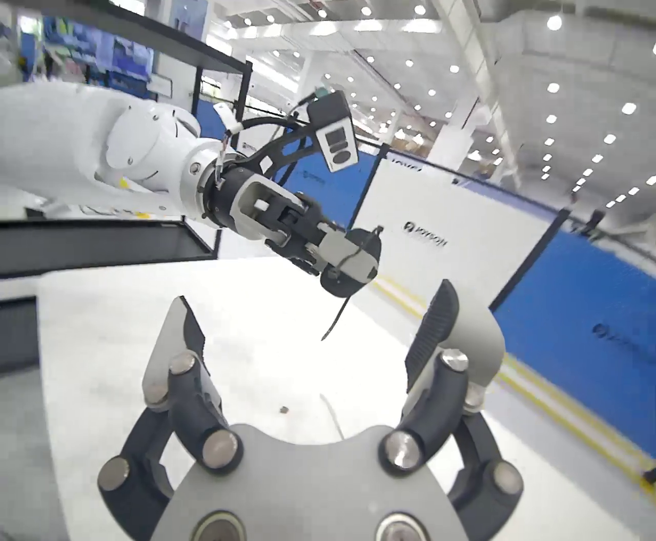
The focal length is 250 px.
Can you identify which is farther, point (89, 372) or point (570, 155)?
point (570, 155)

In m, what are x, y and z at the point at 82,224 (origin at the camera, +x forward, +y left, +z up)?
(0.784, 0.788, 0.106)

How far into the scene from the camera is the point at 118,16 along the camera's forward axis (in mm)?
494

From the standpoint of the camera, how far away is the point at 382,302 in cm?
158.3

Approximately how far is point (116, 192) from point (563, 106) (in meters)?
5.020

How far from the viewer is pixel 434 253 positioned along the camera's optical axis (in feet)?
4.748

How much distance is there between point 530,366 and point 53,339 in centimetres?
172.2

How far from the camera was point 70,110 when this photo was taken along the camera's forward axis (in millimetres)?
208

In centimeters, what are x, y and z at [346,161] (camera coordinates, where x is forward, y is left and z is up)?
(25.7, -2.3, 9.8)

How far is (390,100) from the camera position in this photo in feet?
15.595

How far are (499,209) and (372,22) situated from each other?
3.528 m

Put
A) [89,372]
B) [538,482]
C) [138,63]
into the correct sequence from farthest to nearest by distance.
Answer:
[138,63], [538,482], [89,372]

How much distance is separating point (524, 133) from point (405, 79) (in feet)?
7.456

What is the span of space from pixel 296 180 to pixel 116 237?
1.416m

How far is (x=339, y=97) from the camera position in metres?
0.211

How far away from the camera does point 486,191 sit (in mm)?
1377

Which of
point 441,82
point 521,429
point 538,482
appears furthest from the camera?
point 441,82

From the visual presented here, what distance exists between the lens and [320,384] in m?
0.396

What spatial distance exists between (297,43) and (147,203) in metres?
5.205

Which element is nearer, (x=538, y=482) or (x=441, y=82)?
(x=538, y=482)

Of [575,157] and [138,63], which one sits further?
[575,157]

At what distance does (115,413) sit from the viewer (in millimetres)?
264

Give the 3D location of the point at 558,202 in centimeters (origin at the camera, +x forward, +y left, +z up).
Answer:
(428.7, -418.9, 98.2)
